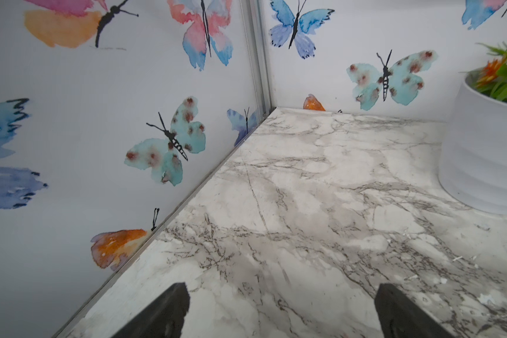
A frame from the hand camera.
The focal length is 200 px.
In the gripper's forward direction, the gap from the tips to the white plant pot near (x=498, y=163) measures 0.108 meters.
Compared with the jaws, the white plant pot is off to the right.
